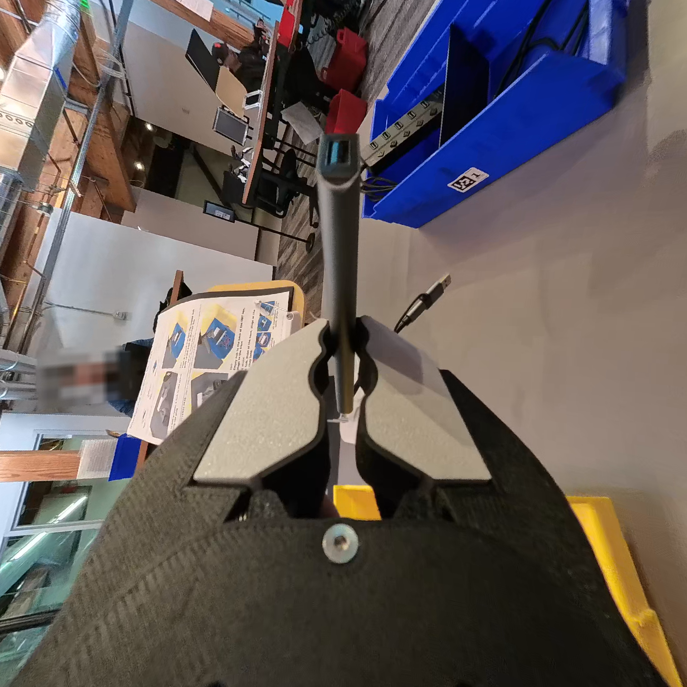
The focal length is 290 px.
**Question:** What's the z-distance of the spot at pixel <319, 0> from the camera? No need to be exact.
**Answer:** ~309 cm

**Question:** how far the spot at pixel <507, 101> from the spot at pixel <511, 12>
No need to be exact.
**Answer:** ~22 cm

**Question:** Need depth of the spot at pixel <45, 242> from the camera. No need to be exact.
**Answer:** ~368 cm

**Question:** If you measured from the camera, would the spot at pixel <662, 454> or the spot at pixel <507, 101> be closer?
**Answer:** the spot at pixel <662, 454>

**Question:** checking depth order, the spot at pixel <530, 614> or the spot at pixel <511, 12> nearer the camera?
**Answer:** the spot at pixel <530, 614>

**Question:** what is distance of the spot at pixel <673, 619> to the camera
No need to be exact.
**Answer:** ~19 cm

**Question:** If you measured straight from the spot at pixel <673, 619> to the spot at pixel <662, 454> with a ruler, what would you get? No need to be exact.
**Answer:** ~10 cm

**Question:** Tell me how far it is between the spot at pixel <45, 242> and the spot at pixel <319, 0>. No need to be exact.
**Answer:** ~431 cm

